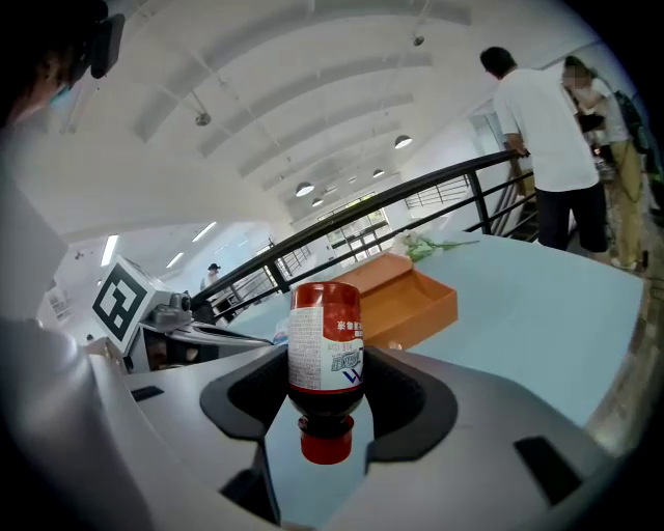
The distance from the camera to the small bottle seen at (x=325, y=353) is 7.4 cm.
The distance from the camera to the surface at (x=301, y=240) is 83.3 cm.
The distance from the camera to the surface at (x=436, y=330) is 20.1 cm.
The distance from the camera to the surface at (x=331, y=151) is 375.6 cm.
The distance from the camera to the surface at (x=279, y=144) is 297.8 cm.
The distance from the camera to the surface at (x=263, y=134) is 248.9 cm.
